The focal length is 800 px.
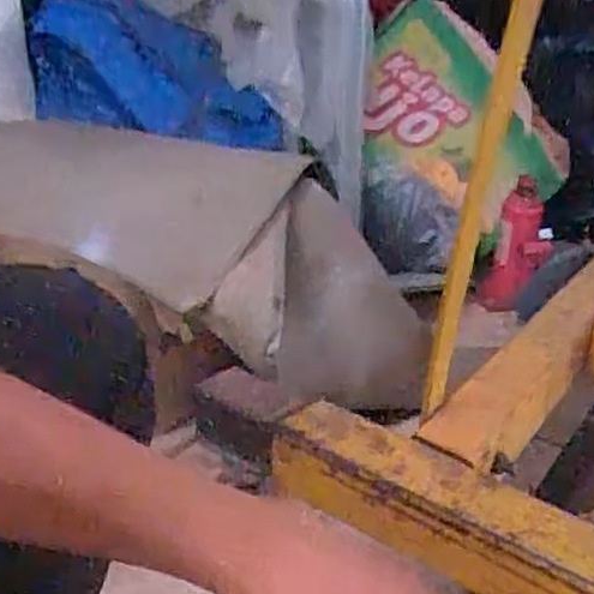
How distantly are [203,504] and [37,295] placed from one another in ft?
0.633

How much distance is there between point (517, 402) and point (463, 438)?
70 millimetres

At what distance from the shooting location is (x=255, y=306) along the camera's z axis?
0.942 metres

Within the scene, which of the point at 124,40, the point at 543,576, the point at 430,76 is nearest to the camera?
the point at 543,576

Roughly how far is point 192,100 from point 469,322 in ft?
1.800

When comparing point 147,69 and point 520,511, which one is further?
point 147,69

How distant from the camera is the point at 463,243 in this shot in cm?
68.0

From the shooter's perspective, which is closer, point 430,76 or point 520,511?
point 520,511

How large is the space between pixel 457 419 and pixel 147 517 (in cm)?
55.6

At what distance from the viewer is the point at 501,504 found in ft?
2.068

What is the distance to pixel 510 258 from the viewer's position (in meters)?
1.311

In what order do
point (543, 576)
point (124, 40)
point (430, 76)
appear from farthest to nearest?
point (430, 76) → point (124, 40) → point (543, 576)

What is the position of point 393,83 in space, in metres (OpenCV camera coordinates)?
(0.169, -0.350, 1.405)

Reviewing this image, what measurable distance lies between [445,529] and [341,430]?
0.155 meters

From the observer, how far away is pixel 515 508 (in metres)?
0.625

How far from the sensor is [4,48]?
3.874ft

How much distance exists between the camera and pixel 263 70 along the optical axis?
49.71 inches

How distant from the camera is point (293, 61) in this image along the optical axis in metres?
1.269

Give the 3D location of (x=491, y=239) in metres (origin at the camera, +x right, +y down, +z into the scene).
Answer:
(0.325, -0.094, 1.320)

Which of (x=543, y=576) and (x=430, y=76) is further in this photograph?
(x=430, y=76)

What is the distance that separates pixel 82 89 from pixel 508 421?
0.768 m

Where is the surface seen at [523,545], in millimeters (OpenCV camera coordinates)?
(179, 197, 594)

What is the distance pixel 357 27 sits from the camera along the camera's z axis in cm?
123.2
